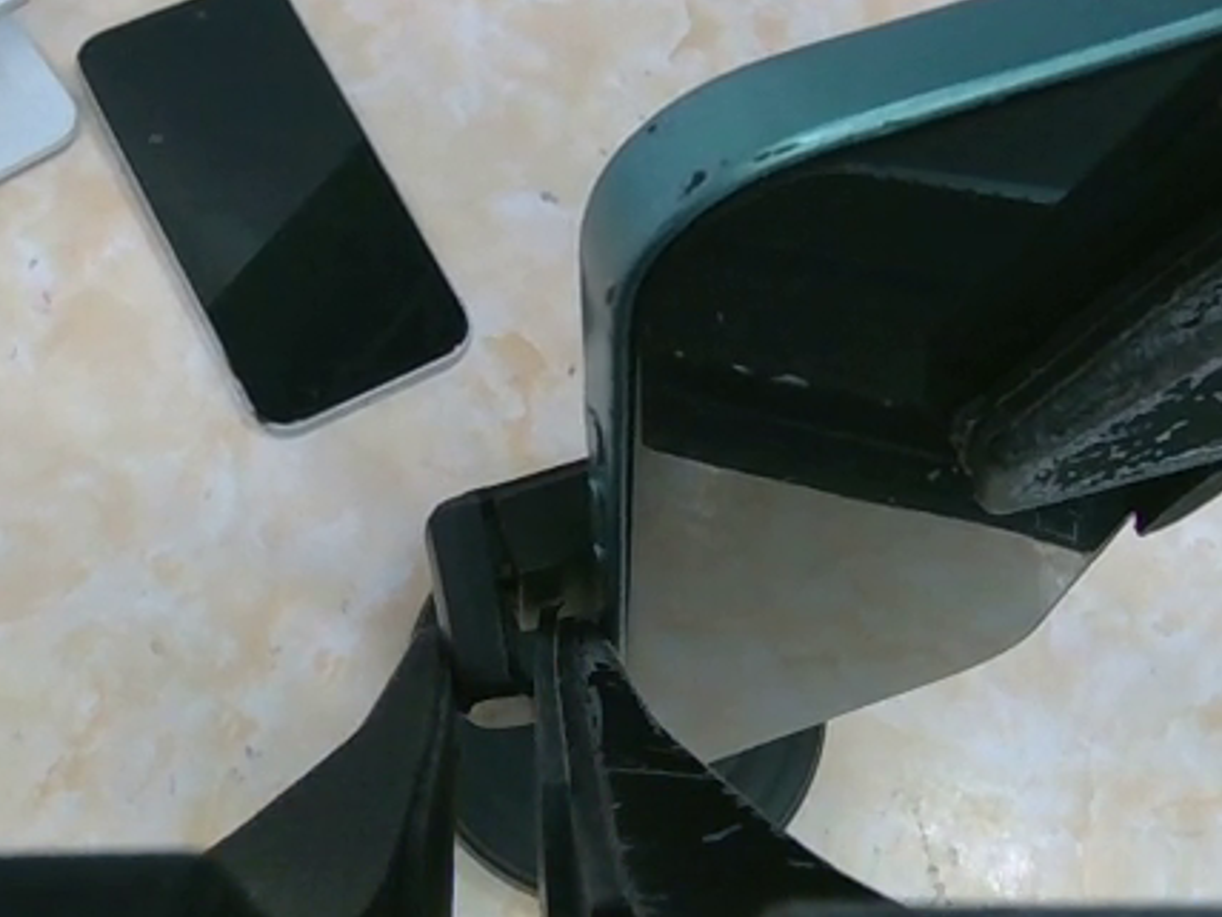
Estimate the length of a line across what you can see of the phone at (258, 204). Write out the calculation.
Physical size ≈ 6.9 cm
Edge pixels: (172, 249), (370, 148)
Apparent size = √((370 − 172)² + (249 − 148)²) = 222 px
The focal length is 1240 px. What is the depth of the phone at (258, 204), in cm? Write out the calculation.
Distance from the camera = focal length × physical size ÷ apparent size = 1240 × 6.9 ÷ 222 = 38.5 cm
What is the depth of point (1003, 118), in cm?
7.4
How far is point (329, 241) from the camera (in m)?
0.37
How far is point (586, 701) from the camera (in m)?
0.12
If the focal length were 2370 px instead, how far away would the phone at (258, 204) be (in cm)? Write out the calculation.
Distance from the camera = focal length × physical size ÷ apparent size = 2370 × 6.9 ÷ 222 = 73.7 cm
